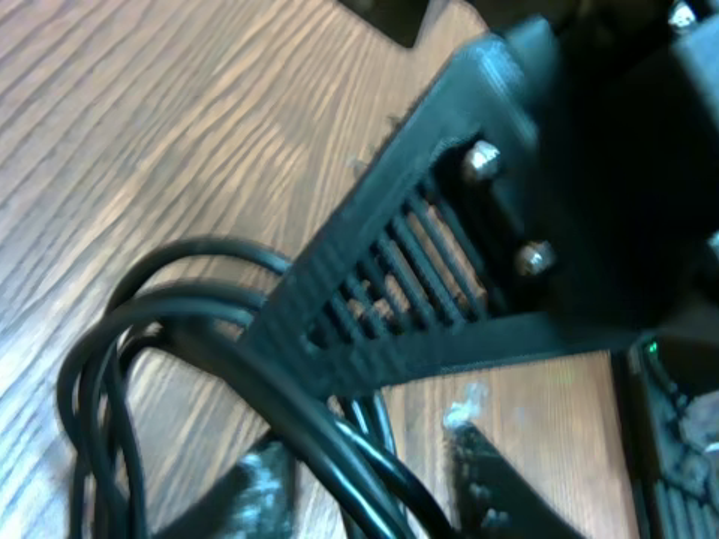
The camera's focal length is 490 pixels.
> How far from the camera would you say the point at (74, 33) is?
roughly 25.3 centimetres
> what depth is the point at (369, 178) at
roughly 9.4 centimetres
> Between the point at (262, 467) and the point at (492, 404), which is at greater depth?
the point at (492, 404)
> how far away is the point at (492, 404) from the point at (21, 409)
roughly 23.4 centimetres
